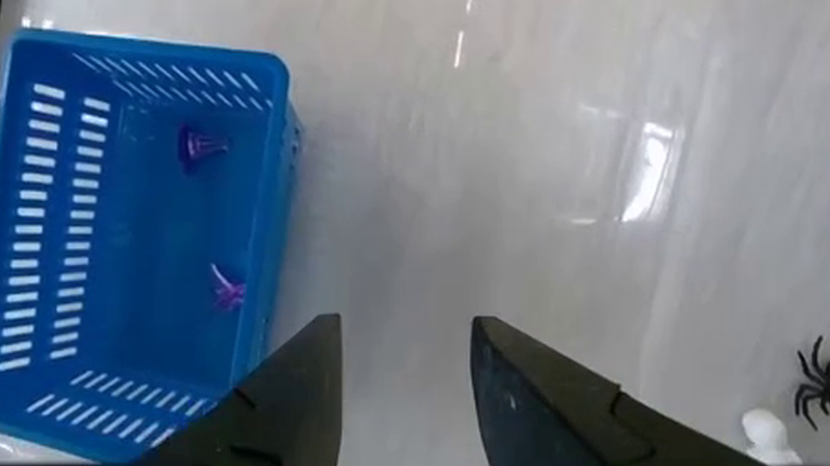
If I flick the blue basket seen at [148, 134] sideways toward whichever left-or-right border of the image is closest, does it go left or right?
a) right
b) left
b) left
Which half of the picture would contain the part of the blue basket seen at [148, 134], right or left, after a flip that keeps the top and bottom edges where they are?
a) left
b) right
b) right
